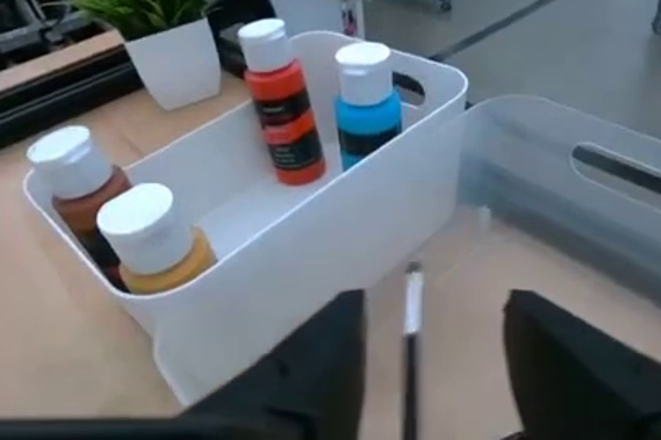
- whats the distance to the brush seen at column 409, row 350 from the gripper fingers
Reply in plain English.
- Right now, the brush seen at column 409, row 350 is 0.133 metres from the gripper tips.
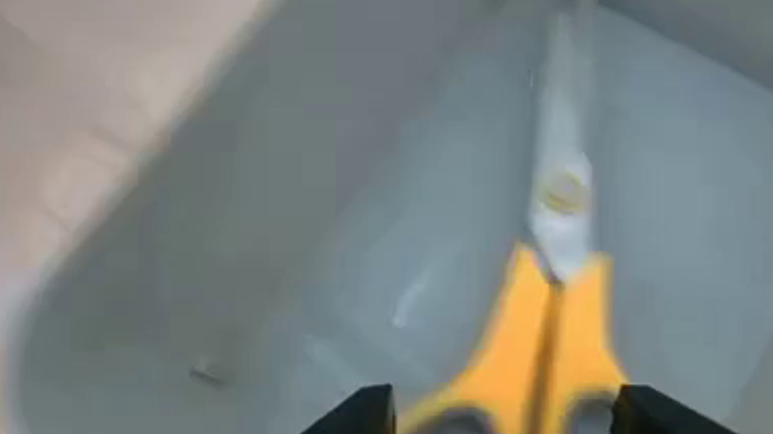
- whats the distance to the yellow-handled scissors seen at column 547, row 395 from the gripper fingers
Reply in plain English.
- Right now, the yellow-handled scissors seen at column 547, row 395 is 0.051 metres from the gripper tips.
